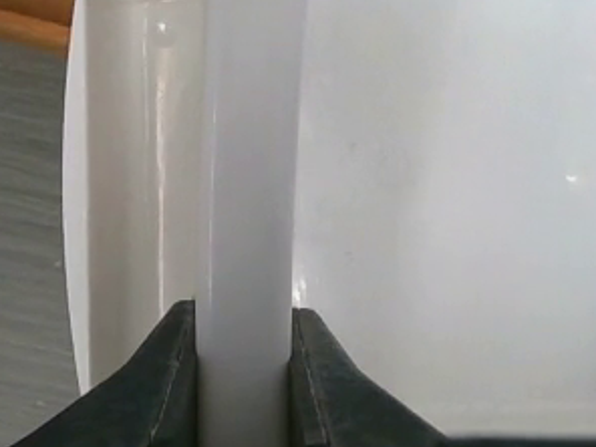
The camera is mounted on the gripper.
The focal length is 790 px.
the point at (484, 399) vs the point at (83, 208) nearer:
point at (83, 208)
the point at (1, 393) vs the point at (448, 327) depth delta (m):
0.153
the point at (448, 327) to the point at (83, 208) straight line (m):
0.123
deeper of the point at (1, 99) and the point at (254, 375):
point at (1, 99)
range to the point at (145, 377) (m):
0.103
point-to-point distance the point at (1, 393)–the point at (1, 99) (m):
0.148
the point at (484, 399) ↔ the point at (145, 377) distance (m):
0.161
